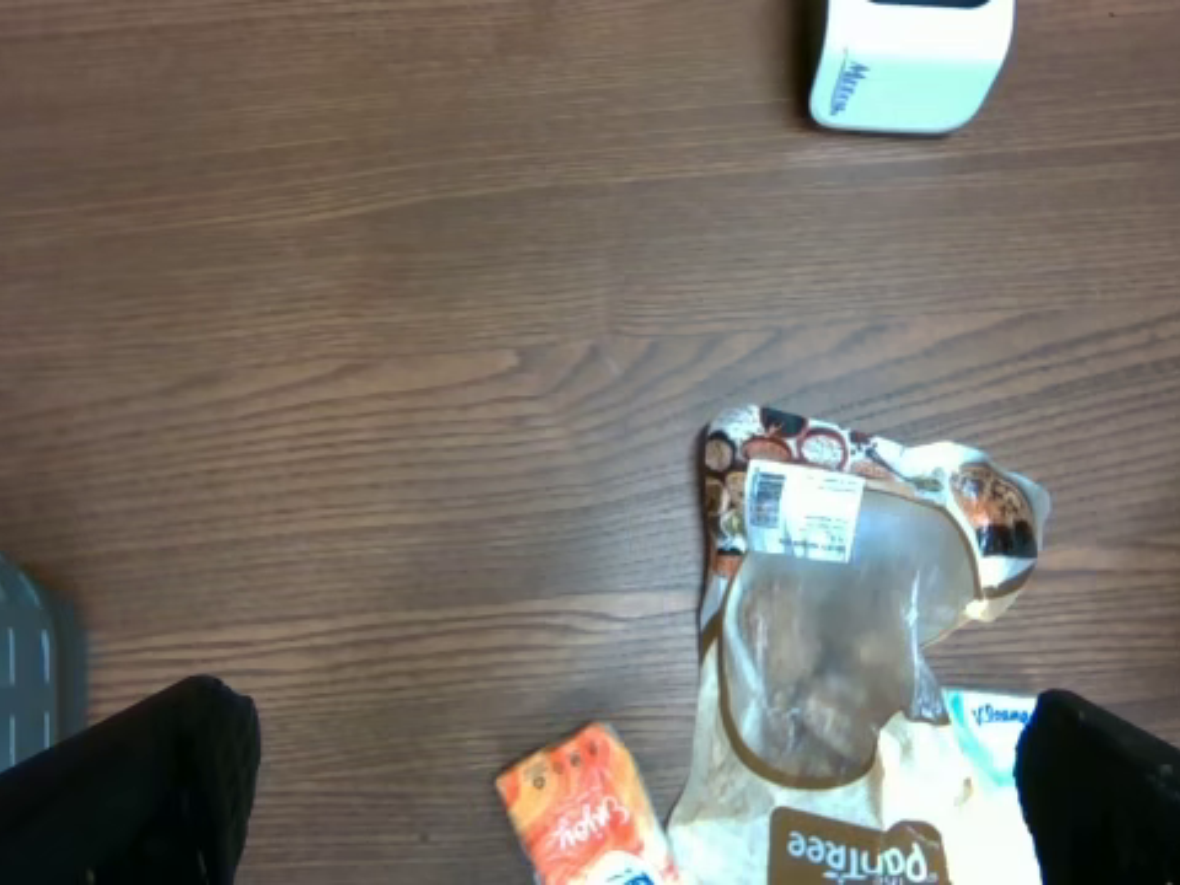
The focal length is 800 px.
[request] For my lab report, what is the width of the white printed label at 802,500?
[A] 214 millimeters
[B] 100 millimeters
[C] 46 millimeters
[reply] C
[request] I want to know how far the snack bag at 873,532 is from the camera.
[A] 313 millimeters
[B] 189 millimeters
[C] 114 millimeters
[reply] A
